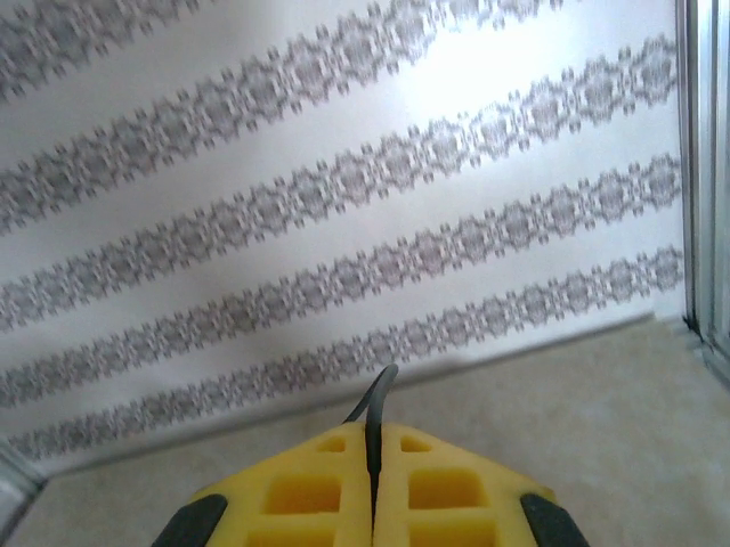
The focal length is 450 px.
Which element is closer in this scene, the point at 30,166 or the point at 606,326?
the point at 30,166

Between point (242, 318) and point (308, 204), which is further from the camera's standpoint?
point (242, 318)

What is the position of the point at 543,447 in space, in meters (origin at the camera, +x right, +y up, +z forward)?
(0.215, -0.204, 0.539)

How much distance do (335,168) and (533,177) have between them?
0.800 feet

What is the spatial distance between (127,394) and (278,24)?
63.3 centimetres

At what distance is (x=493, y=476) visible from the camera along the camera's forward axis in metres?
0.070

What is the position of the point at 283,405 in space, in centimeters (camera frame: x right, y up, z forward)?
(-13.9, -21.5, 76.0)

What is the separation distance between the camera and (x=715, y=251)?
22.20 inches

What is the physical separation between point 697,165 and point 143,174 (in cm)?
67.1

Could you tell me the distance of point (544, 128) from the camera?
522mm

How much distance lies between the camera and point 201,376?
2.410 feet

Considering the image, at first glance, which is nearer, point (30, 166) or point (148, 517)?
point (30, 166)

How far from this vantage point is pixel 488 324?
0.668 metres

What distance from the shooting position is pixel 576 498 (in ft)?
1.562

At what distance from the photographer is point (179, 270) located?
2.086ft

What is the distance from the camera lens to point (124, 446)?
824 millimetres

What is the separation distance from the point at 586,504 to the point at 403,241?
36.7cm
